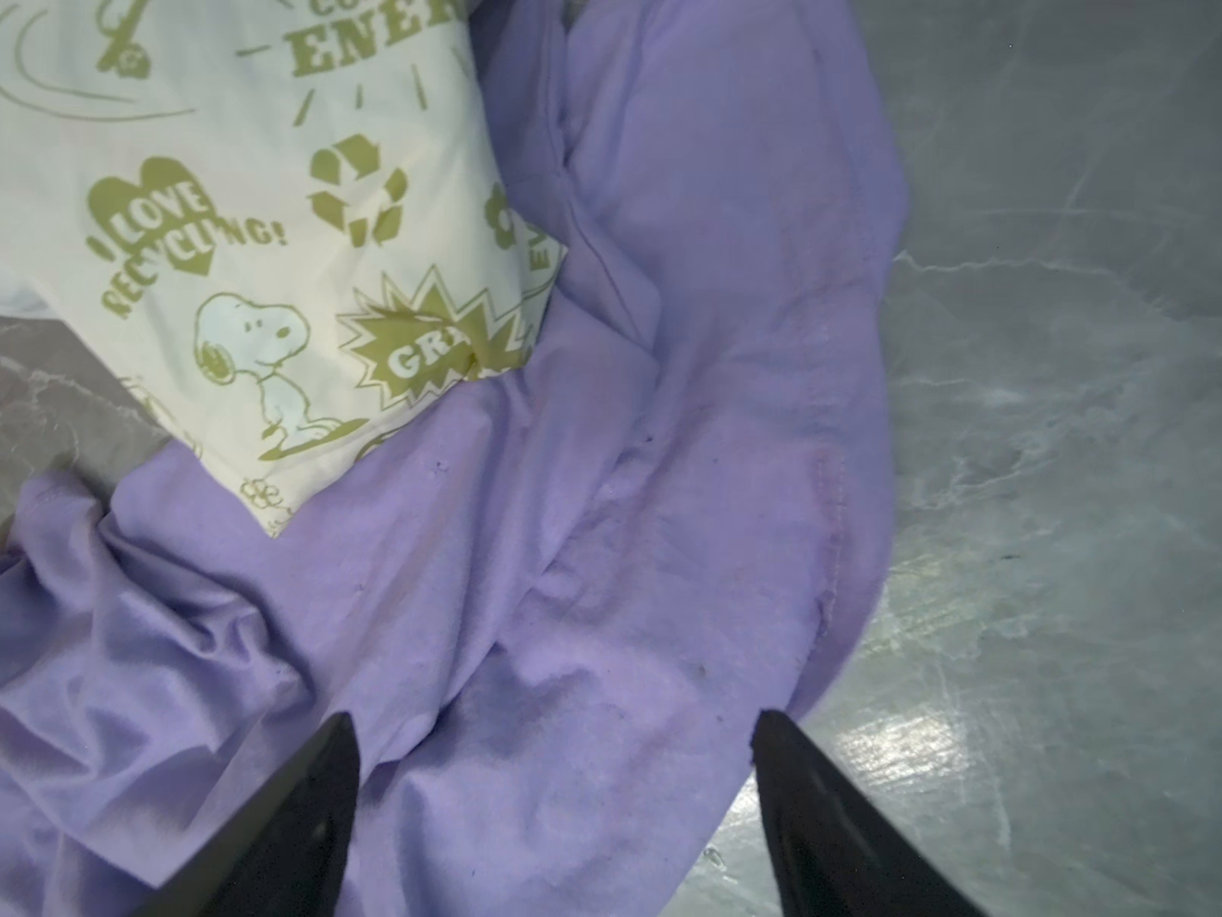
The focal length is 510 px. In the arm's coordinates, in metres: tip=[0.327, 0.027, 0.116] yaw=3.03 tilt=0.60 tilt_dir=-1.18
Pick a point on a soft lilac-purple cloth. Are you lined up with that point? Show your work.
Soft lilac-purple cloth: at (590, 571)
Spot straight below the gripper: (634, 606)
Gap right in the picture ≈ -0.017 m
Gap up in the picture ≈ 0.010 m
Picture right, in the arm's axes = (cos(yaw), sin(yaw)) = (cos(3.03), sin(3.03)) = (-0.994, 0.111)
Picture up, in the arm's axes = (-sin(yaw), cos(yaw)) = (-0.111, -0.994)
Move = gap right × picture right + gap up × picture up = -0.017 × (-0.994, 0.111) + 0.010 × (-0.111, -0.994) = (0.016, -0.012) m
Target = tip + move = (0.327, 0.027) + (0.016, -0.012) = (0.343, 0.015) m
Length of the move = √(0.016² + (-0.012)²) = 0.02000 m
Lined up (within 0.02 m)? 0.02000 ≥ 0.02, so no
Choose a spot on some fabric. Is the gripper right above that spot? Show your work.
Fabric: at (229, 179)
Spot straight below the gripper: (634, 606)
Gap right in the picture ≈ -0.102 m
Gap up in the picture ≈ 0.124 m
Picture right, in the arm's axes = (cos(yaw), sin(yaw)) = (cos(3.03), sin(3.03)) = (-0.994, 0.111)
Picture up, in the arm's axes = (-sin(yaw), cos(yaw)) = (-0.111, -0.994)
Move = gap right × picture right + gap up × picture up = -0.102 × (-0.994, 0.111) + 0.124 × (-0.111, -0.994) = (0.088, -0.135) m
Target = tip + move = (0.327, 0.027) + (0.088, -0.135) = (0.415, -0.108) m
Length of the move = √(0.088² + (-0.135)²) = 0.161 m
Lined up (within 0.02 m)? 0.161 ≥ 0.02, so no
